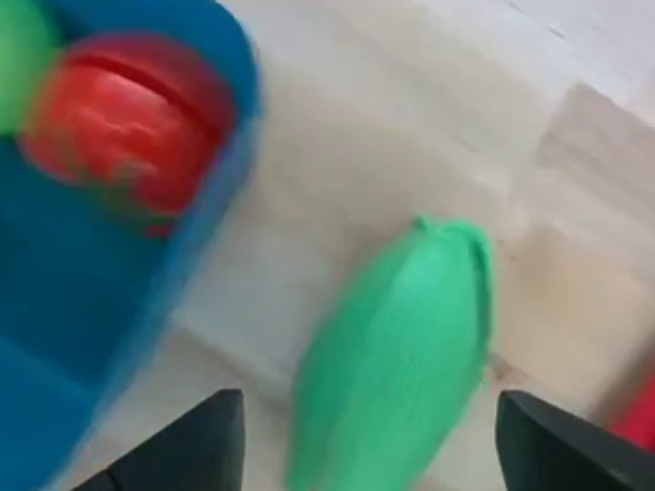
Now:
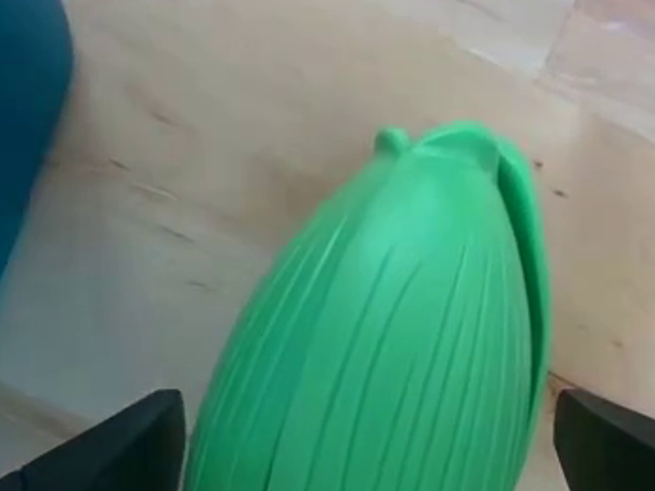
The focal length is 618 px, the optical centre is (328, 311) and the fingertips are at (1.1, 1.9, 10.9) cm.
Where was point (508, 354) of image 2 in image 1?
[463, 341]
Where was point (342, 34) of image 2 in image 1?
[401, 155]
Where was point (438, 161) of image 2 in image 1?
[446, 239]
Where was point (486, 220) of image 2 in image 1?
[463, 274]
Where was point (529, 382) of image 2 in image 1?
[475, 356]
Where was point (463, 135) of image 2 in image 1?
[460, 228]
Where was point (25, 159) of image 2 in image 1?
[219, 213]
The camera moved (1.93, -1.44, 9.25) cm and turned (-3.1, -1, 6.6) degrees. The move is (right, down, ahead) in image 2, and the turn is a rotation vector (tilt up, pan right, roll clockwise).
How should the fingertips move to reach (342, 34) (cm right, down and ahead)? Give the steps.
In image 1: (401, 155)
Lens distortion: small
Corrected for the turn = (401, 155) rotated by (3.1, 1, -6.6) degrees = (392, 110)
Shift in y = 110 − 34 = 76 px
Pixels from centre = 110 − 311 = -201 px
Depth = (focal length × move down − pixels from centre × move ahead) / shift = (618 × (-1.44) − (-201) × 9.25) / 76 = (-889.92 − (-1859.25)) / 76 = 969.33 / 76 = 12.8 cm
Right of the camera = (x − centre x) × depth / focal length = (342 − 328) × 12.8 / 618 = 0.3 cm
Down from the camera = (y − centre y) × depth / focal length = (34 − 311) × 12.8 / 618 = -5.7 cm
Offset = (right, down, depth) − fingertips = (0.3, -5.7, 12.8) − (1.1, 1.9, 10.9) = (-0.8, -7.6, 1.9) cm
Between the fingers? no
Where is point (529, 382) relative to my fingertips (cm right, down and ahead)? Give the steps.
In image 1: (475, 356)
Lens distortion: small
Corrected for the turn = (475, 356) rotated by (3.1, 1, -6.6) degrees = (488, 305)
Shift in y = 305 − 382 = -77 px
Pixels from centre = 305 − 311 = -6 px
Depth = (focal length × move down − pixels from centre × move ahead) / shift = (618 × (-1.44) − (-6) × 9.25) / (-77) = (-889.92 − (-55.5)) / (-77) = -834.42 / (-77) = 10.8 cm
Right of the camera = (x − centre x) × depth / focal length = (529 − 328) × 10.8 / 618 = 3.5 cm
Down from the camera = (y − centre y) × depth / focal length = (382 − 311) × 10.8 / 618 = 1.2 cm
Offset = (right, down, depth) − fingertips = (3.5, 1.2, 10.8) − (1.1, 1.9, 10.9) = (2.4, -0.7, -0.1) cm
Between the fingers? maybe
